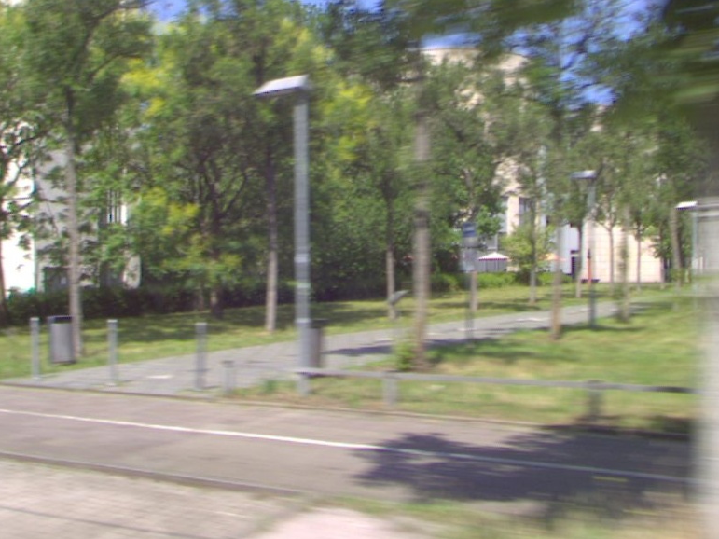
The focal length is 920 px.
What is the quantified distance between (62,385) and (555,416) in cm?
682

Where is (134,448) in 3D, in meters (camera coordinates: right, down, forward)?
(-2.03, 1.55, 8.13)

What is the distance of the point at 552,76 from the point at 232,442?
11.6 meters

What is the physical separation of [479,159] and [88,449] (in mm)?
25384

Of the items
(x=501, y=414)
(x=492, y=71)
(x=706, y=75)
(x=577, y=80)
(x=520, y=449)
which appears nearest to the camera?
(x=706, y=75)

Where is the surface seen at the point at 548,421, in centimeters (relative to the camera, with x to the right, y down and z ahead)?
(180, 141, 889)

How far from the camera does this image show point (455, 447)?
26.6 ft

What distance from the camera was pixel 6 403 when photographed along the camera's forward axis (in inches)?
416

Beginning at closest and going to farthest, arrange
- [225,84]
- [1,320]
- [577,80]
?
[577,80], [225,84], [1,320]

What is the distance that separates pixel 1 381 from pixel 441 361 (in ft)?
21.5

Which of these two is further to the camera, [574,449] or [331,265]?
[331,265]

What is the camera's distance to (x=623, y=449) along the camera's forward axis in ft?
26.3

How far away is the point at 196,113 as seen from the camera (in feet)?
70.8

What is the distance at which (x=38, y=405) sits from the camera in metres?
10.5

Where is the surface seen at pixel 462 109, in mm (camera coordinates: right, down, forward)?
(3280, -4968, 30027)

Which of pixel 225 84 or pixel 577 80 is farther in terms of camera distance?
pixel 225 84

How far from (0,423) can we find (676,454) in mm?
6569

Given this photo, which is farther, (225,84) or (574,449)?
(225,84)

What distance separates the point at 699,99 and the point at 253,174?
2088cm

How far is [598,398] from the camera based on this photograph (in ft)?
28.7

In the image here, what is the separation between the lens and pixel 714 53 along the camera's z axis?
13.6 ft

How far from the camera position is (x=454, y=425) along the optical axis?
9136 mm

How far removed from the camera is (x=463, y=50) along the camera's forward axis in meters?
5.19
